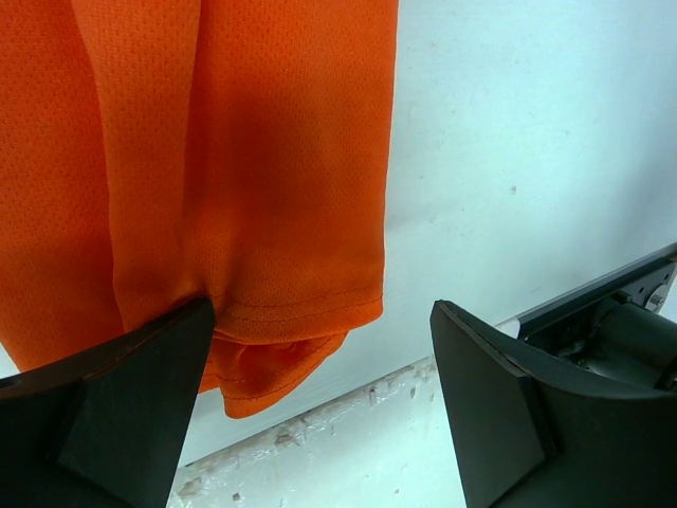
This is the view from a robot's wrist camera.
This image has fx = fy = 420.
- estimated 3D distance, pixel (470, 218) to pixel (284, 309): 110 mm
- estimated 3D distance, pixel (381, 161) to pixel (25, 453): 120 mm
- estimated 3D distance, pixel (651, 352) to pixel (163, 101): 325 mm
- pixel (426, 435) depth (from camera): 274 mm
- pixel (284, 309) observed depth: 141 mm
